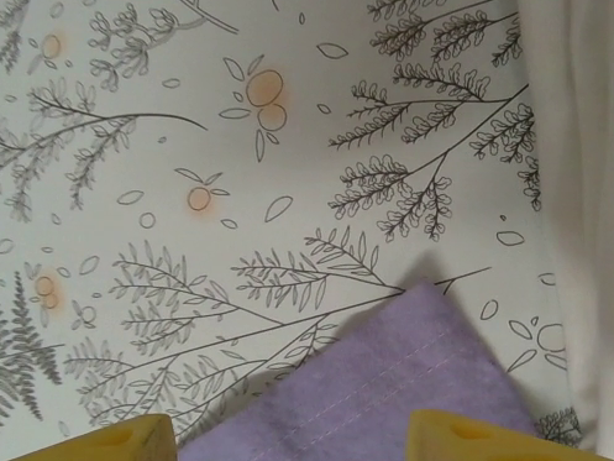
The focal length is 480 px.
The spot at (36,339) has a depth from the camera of 188mm.
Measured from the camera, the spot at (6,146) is 192mm away.
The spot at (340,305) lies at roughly 150mm from the camera.
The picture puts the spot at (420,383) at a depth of 142mm.
